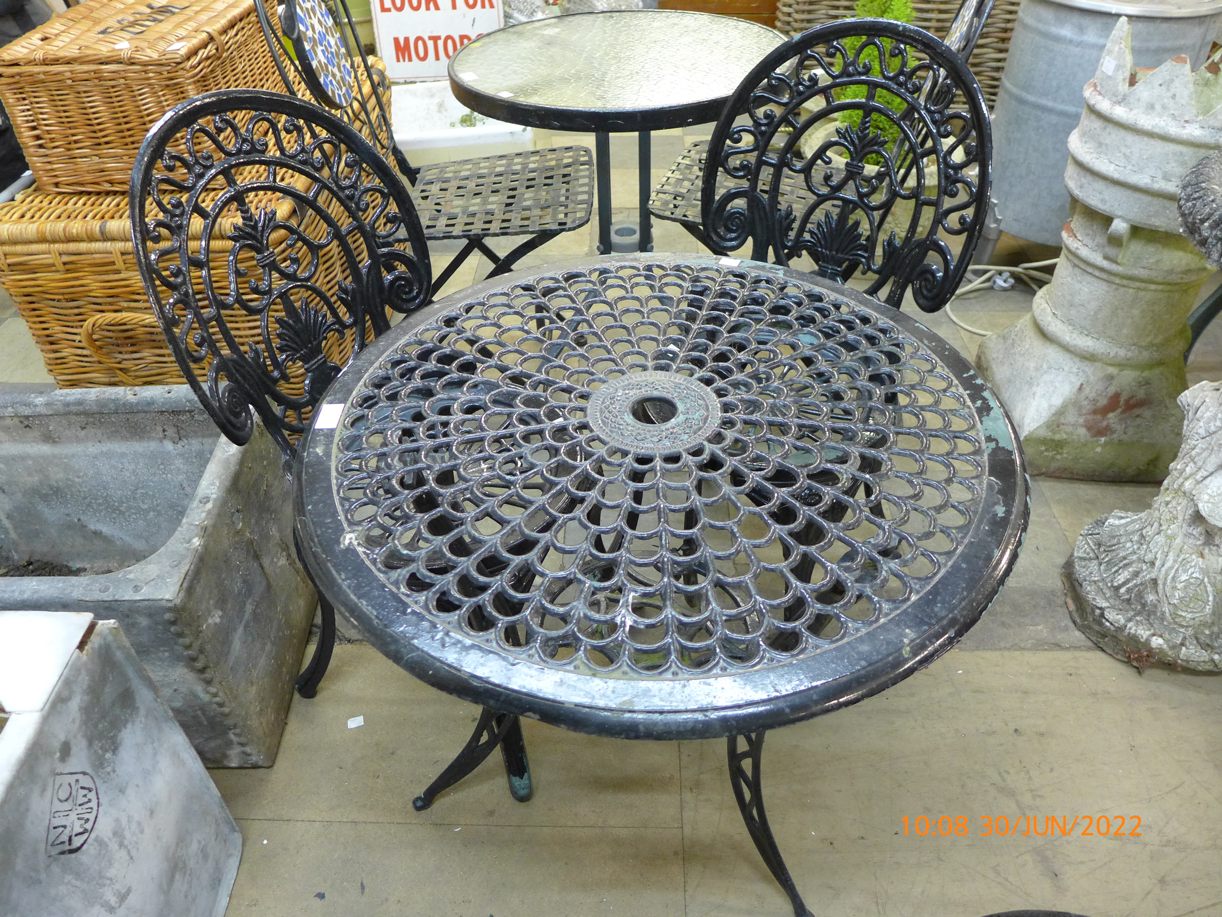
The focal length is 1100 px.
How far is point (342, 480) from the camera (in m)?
1.102
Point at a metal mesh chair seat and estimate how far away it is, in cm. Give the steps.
Position in the image: (507, 193)
Edges: (417, 204), (593, 184)
Size in pixels = √((593 − 417)² + (204 − 184)²) = 177 px
Real size ≈ 30.3 cm
Depth = focal length × real size ÷ size in pixels = 1100 × 30.3 ÷ 177 = 188.3 cm
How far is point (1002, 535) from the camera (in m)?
1.042
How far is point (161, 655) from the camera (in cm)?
127.8
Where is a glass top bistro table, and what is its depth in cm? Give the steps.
Position in the image: (611, 81)
Edges: (452, 90), (782, 39)
Size in pixels = √((782 − 452)² + (90 − 39)²) = 334 px
Real size ≈ 57.5 cm
Depth = focal length × real size ÷ size in pixels = 1100 × 57.5 ÷ 334 = 189.4 cm
